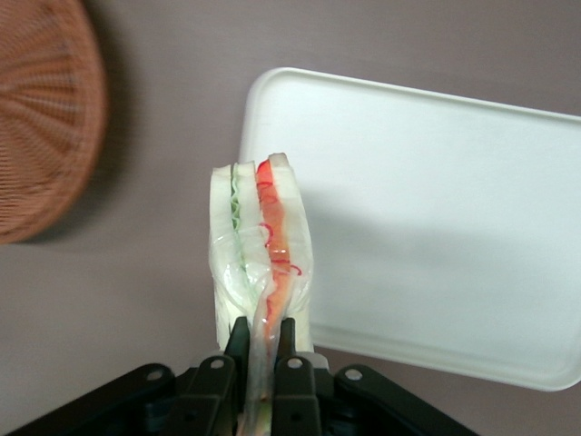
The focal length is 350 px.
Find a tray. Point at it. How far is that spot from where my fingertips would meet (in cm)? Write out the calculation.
Where the fingertips would meet: at (266, 335), depth ≈ 16.3 cm
Tray: at (442, 204), depth ≈ 33.9 cm
Forward = object depth - fingertip depth = 33.9 - 16.3 = 17.6 cm
Right of the fingertips ≈ 15.7 cm
Down from the fingertips ≈ -7.0 cm
Straight-line distance = sqrt(forward^2 + right^2 + down^2) = sqrt(17.6^2 + 15.7^2 + (-7.0)^2) = 24.6 cm
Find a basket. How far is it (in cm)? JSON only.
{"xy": [51, 67], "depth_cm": 32.7}
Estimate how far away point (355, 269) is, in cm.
36.1
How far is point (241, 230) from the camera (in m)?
0.168
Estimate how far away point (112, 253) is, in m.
0.381
